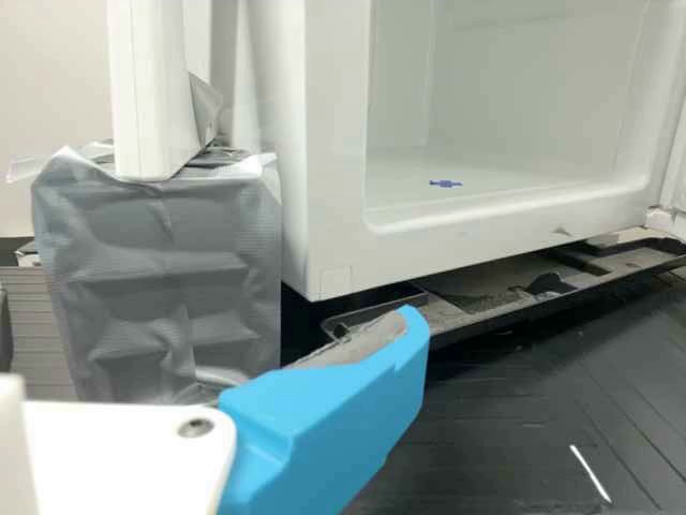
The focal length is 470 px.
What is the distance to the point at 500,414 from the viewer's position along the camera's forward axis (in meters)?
0.22

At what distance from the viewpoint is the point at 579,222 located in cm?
34.2

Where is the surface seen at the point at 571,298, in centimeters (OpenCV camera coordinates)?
(13.8, 2.6, 28.9)

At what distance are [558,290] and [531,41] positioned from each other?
0.27 metres

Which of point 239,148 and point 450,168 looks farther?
point 450,168

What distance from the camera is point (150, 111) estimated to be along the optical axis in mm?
175

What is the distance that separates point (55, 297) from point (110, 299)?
0.02 m

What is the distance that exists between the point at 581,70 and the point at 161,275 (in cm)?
38.6

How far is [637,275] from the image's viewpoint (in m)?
0.32

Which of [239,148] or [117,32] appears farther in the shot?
[239,148]

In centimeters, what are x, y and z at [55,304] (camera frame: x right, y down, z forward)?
(-11.8, 1.9, 19.1)

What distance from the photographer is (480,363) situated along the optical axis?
0.26 meters

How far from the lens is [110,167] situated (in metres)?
0.18

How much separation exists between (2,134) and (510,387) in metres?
0.88

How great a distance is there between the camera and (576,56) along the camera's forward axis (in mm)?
408

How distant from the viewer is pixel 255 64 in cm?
23.6

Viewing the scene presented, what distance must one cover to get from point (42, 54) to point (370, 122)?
556mm

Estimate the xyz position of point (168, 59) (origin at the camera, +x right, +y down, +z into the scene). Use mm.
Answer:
(-70, -77, 185)

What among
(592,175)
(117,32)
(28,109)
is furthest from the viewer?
(28,109)

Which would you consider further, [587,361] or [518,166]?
[518,166]

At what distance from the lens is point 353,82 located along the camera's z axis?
213mm

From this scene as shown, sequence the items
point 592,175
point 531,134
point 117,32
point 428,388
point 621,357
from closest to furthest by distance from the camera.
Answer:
point 117,32, point 428,388, point 621,357, point 592,175, point 531,134

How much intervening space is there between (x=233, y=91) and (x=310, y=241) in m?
0.11
